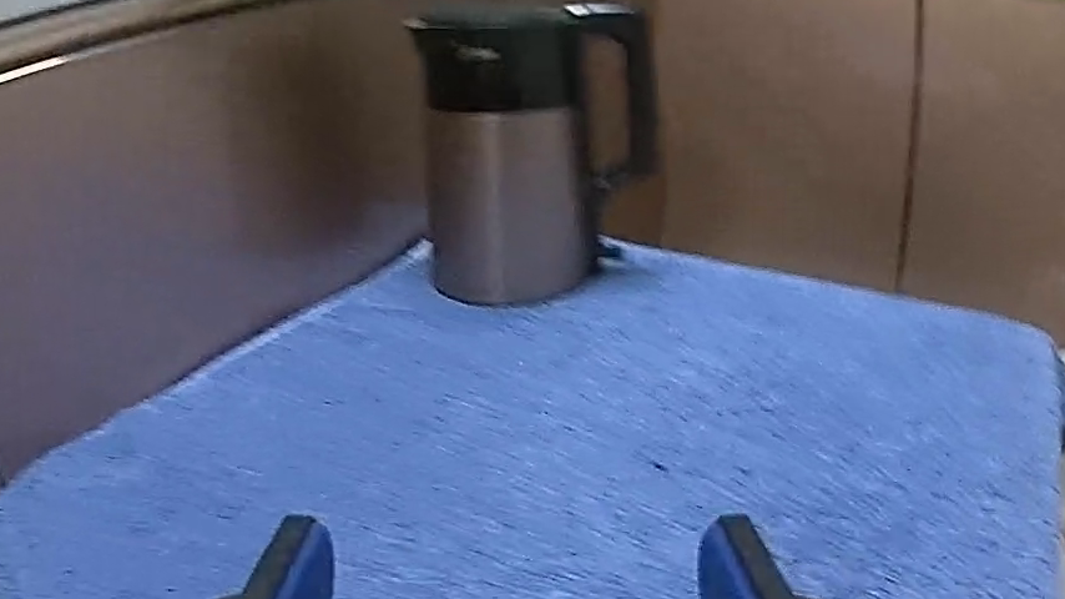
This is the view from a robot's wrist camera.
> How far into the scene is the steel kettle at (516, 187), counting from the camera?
23.9 in or so.
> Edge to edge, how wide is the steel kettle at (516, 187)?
Looks like 7.5 in.
